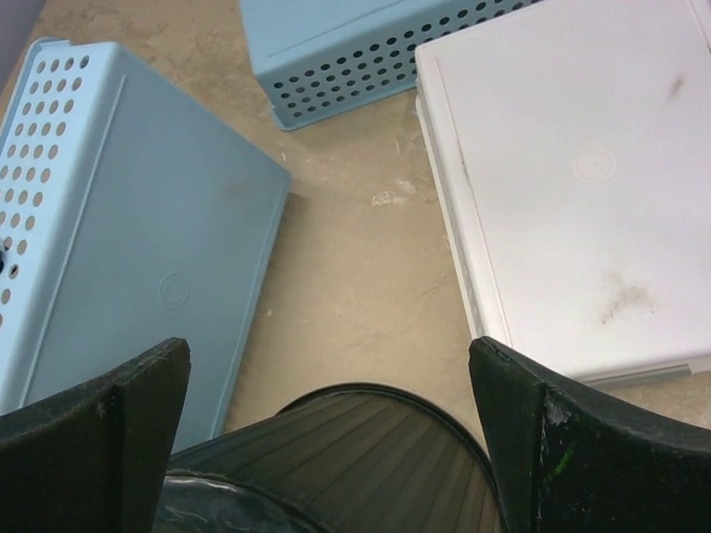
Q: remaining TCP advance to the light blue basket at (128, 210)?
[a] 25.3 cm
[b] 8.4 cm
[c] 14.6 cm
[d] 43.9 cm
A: c
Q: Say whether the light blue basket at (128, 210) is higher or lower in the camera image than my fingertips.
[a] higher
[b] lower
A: a
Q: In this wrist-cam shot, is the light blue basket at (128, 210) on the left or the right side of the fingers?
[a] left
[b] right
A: a
